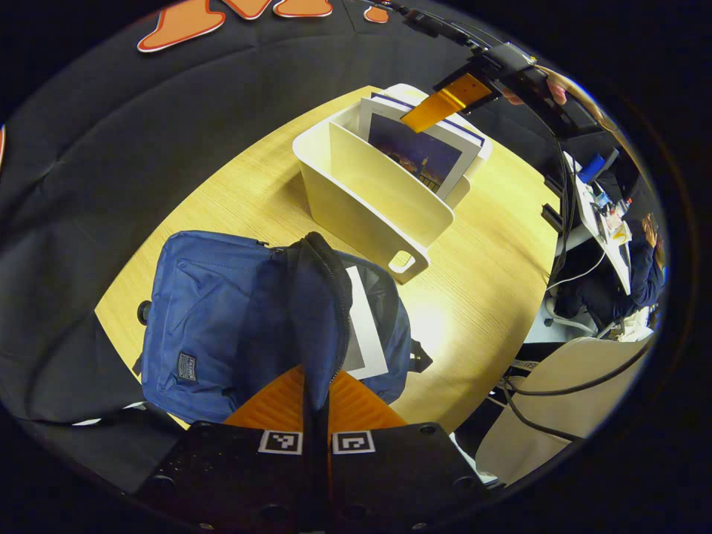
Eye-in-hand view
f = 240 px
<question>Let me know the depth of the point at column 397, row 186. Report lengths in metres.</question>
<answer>0.339 metres.</answer>
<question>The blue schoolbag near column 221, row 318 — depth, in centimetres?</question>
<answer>The blue schoolbag near column 221, row 318 sits about 28.5 centimetres away.</answer>
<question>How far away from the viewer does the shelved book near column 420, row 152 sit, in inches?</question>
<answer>The shelved book near column 420, row 152 sits about 11.3 inches away.</answer>
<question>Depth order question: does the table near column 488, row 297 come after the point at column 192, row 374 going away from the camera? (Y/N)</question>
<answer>Y</answer>
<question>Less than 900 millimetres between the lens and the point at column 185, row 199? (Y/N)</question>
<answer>Y</answer>
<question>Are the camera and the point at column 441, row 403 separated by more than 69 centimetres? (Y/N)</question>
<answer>N</answer>
